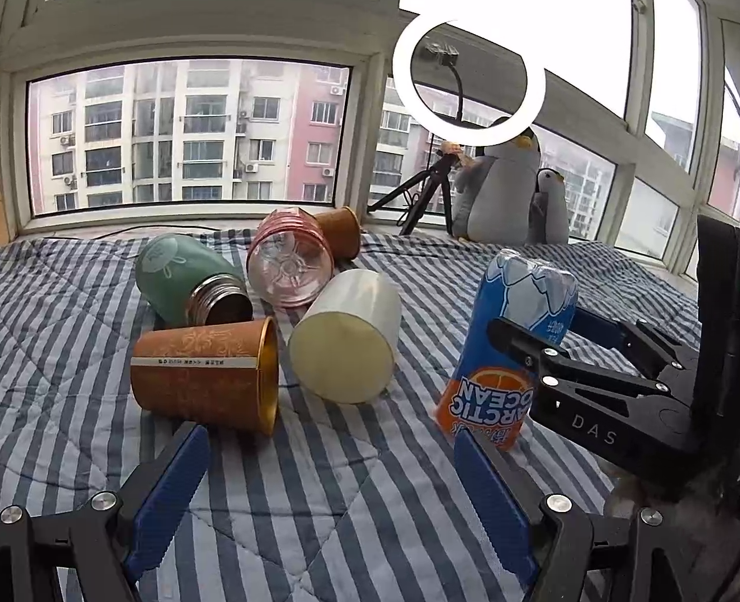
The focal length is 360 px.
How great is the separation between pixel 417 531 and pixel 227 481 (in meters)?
0.108

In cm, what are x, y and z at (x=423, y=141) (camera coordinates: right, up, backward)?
(11.4, 32.5, -68.6)

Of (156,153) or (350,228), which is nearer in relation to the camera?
(350,228)

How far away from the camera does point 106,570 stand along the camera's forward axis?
0.039 metres

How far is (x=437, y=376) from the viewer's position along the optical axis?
29.7 cm

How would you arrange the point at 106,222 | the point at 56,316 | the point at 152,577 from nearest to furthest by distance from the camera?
1. the point at 152,577
2. the point at 56,316
3. the point at 106,222

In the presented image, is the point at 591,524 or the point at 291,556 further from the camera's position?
the point at 291,556

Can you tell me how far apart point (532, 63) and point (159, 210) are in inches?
26.76

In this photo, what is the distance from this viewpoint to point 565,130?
749 mm

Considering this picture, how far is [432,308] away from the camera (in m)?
0.405

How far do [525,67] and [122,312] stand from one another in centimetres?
63.7

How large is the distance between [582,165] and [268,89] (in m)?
0.861

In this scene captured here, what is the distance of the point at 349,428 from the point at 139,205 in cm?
59.7

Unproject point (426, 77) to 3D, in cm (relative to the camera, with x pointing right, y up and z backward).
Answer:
(10.8, 39.2, -54.7)

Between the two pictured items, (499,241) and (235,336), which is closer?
(235,336)

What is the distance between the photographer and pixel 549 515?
2.61 inches

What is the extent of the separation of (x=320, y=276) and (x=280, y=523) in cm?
23.3

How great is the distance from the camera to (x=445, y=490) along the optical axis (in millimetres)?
194

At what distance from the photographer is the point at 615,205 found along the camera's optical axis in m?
0.959

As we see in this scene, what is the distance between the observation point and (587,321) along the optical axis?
8.17 inches

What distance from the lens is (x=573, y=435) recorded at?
0.416 feet

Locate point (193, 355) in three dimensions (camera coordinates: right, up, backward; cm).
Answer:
(-9.5, -2.9, -17.9)

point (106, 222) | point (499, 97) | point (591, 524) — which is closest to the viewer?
point (591, 524)
